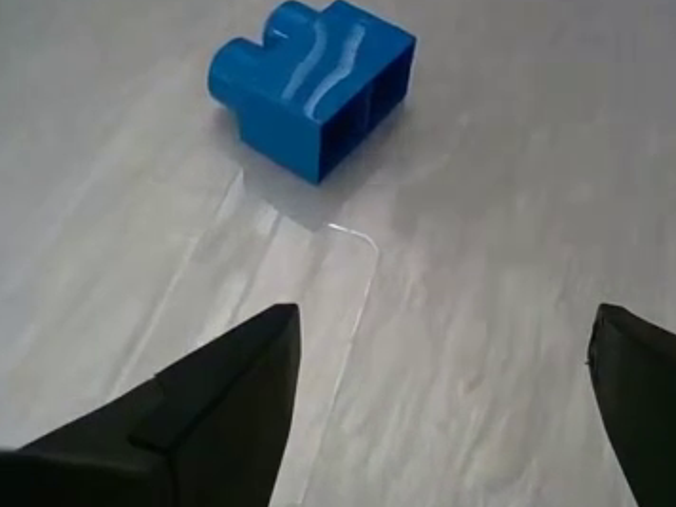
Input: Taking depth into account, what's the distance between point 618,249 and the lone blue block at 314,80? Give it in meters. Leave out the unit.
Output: 0.124
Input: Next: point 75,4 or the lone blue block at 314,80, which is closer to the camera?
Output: lone blue block at 314,80
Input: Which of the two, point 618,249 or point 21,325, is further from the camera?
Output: point 618,249
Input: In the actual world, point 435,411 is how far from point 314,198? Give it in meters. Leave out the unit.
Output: 0.086
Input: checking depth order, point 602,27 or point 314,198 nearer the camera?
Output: point 314,198
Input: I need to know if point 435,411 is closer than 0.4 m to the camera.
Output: yes
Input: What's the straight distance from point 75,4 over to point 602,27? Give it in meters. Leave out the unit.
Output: 0.247
